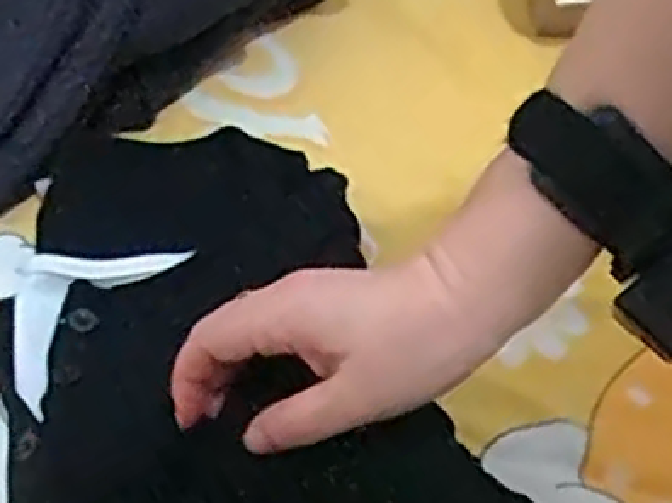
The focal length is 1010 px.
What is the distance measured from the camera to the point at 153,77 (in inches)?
21.95

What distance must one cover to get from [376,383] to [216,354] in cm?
6.3

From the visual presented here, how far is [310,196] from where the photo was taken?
1.703 feet

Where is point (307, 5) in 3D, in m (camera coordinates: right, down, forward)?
(-0.020, -0.161, 0.662)

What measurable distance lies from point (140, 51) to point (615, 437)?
30.6 centimetres

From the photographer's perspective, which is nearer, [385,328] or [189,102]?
[385,328]

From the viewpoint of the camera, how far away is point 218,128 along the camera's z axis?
1.847ft

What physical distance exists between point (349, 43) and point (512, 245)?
0.33m

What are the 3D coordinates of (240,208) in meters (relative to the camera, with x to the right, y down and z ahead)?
(-0.048, -0.022, 0.509)

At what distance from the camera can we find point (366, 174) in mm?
582

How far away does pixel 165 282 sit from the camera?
472 millimetres

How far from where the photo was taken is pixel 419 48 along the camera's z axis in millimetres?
655

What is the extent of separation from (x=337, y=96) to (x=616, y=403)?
24.6 centimetres

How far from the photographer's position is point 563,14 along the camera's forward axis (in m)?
0.68

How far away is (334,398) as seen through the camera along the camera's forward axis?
0.37 metres

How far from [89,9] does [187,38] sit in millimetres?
67

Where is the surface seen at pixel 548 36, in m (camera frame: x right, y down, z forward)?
(0.136, -0.139, 0.672)

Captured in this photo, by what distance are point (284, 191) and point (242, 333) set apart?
5.97 inches

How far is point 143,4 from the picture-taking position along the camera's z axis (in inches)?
20.79
